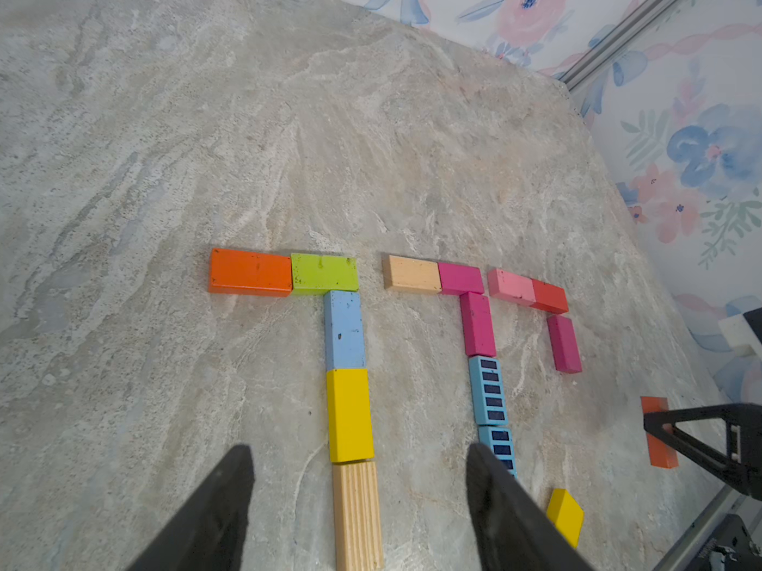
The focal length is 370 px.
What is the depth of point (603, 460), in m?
0.41
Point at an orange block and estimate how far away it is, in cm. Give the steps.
Pixel: (244, 273)
Edges: (210, 270), (291, 275)
Size in the image = sqrt((291 - 210)**2 + (275 - 270)**2) = 81 px
Actual size ~ 6.0 cm
Distance = focal length * actual size / size in the image = 370 * 6.0 / 81 = 27.4 cm
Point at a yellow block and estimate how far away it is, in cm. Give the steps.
Pixel: (345, 382)
Edges: (328, 416), (369, 414)
Size in the image = sqrt((369 - 328)**2 + (416 - 414)**2) = 41 px
Actual size ~ 3.2 cm
Distance = focal length * actual size / size in the image = 370 * 3.2 / 41 = 28.9 cm
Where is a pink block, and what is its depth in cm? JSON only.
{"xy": [479, 341], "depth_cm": 36.7}
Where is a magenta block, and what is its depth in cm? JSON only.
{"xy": [559, 324], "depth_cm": 44.1}
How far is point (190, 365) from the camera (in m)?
0.25
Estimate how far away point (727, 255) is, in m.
0.62
